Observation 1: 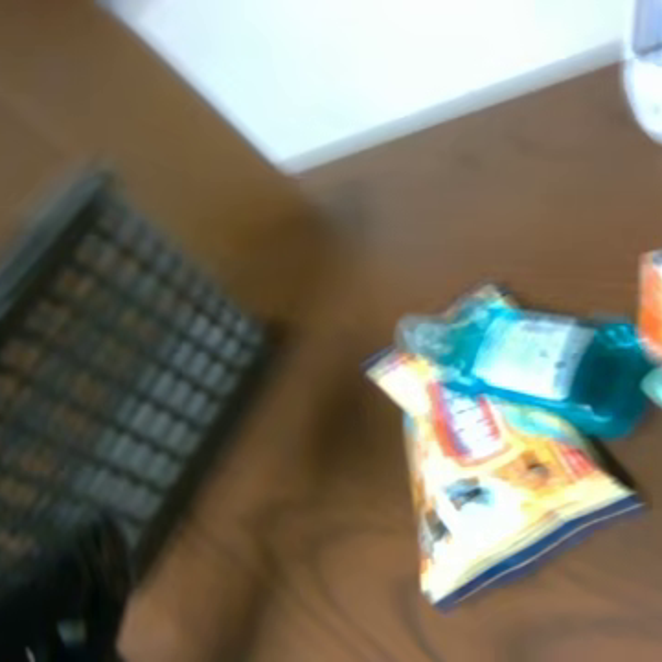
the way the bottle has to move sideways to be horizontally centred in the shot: left.
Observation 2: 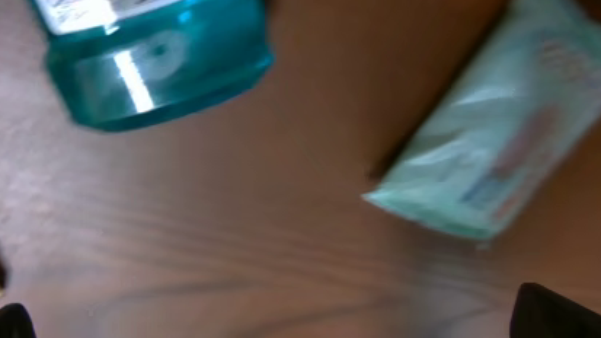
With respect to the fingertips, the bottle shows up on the left side of the frame.
